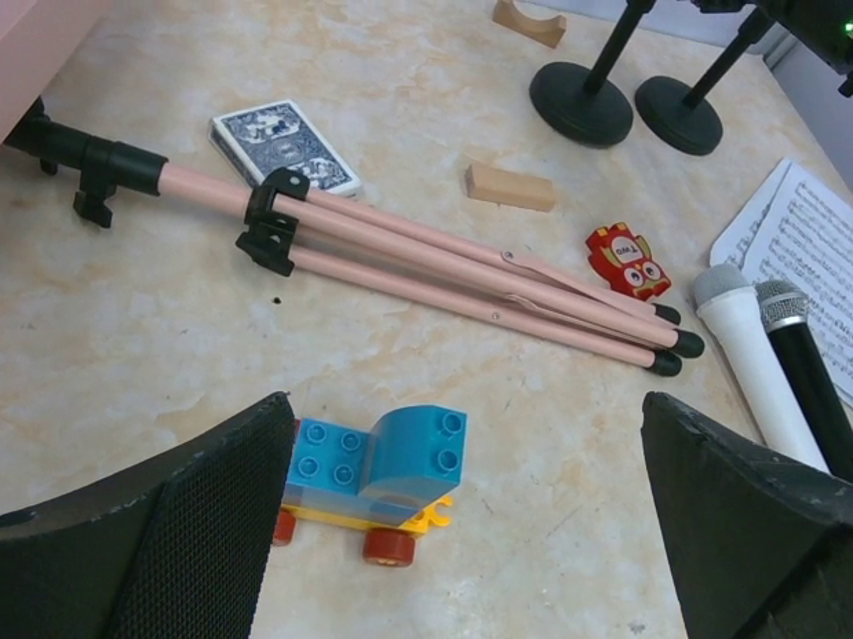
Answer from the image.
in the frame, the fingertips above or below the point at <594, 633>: Above.
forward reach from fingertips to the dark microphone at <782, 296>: 268 mm.
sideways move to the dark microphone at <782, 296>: Right by 267 mm.
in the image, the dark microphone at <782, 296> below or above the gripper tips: Above.
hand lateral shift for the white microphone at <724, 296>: Right by 209 mm.
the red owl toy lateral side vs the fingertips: Right.
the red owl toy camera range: 490 mm.
